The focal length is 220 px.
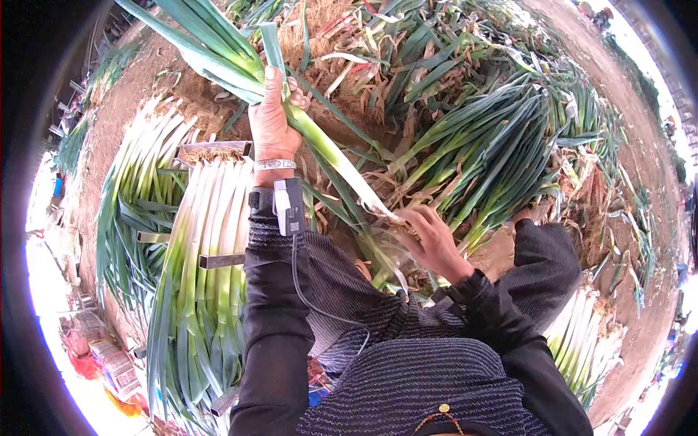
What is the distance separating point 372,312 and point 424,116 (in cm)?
69.4

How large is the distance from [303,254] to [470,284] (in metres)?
0.275

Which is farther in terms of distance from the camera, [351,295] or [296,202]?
[351,295]

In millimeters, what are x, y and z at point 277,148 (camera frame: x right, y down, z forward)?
(-121, -101, 266)

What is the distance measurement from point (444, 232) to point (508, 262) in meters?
0.598

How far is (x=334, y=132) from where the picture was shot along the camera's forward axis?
32.31 inches

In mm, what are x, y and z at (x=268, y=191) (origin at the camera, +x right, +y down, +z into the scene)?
(-134, -43, 273)

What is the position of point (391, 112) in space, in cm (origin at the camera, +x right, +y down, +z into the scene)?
(8.6, -44.0, 79.7)

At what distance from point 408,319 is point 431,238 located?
17.3 cm

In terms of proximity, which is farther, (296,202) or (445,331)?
(445,331)

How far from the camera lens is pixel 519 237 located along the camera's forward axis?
607 millimetres

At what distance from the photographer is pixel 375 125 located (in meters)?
0.809

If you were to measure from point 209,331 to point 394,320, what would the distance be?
0.468m

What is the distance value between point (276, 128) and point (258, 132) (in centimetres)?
2.7

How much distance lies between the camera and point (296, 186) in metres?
0.252

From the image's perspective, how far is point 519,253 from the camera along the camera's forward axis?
54.7cm

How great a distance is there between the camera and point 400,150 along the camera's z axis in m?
0.790

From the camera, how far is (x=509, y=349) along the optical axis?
0.283 metres

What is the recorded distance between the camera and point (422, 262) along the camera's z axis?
0.382 m

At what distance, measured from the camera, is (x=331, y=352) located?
361mm
